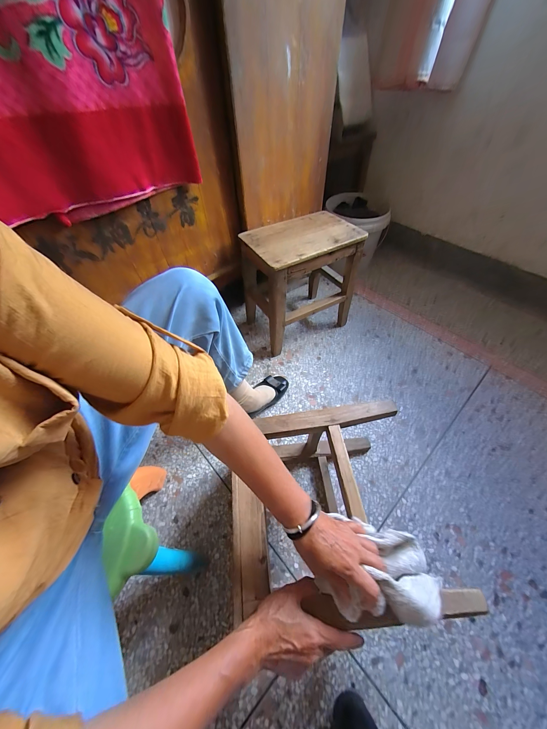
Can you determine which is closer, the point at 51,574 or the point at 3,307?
the point at 3,307

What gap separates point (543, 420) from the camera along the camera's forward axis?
0.74 meters

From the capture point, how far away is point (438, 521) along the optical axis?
578 mm

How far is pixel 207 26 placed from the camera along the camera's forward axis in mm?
442

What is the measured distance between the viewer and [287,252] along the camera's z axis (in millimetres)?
661

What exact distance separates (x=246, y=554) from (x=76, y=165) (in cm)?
70.0

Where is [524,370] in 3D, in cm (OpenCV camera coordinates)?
(85.0, 1.9, 85.0)

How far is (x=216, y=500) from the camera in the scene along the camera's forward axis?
0.61m

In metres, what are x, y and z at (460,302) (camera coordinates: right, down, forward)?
(0.779, -0.260, 1.044)

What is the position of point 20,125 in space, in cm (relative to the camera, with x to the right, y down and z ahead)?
(-38.2, -36.1, 37.9)

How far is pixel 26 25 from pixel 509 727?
1.25 metres

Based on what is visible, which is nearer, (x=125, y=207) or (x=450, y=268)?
(x=125, y=207)

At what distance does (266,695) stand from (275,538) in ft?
0.73

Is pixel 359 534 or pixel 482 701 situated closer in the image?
pixel 359 534

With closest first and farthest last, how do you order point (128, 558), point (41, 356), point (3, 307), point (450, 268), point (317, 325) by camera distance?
1. point (3, 307)
2. point (41, 356)
3. point (128, 558)
4. point (317, 325)
5. point (450, 268)

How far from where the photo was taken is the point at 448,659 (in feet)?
1.47

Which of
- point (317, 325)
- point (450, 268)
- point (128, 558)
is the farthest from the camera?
point (450, 268)

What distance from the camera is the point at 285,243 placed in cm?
69.9

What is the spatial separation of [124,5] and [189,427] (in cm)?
64.3

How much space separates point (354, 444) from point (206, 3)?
3.016ft

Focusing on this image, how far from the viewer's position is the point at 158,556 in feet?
1.42

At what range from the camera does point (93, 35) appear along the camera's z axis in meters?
0.38

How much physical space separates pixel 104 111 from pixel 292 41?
1.590 ft
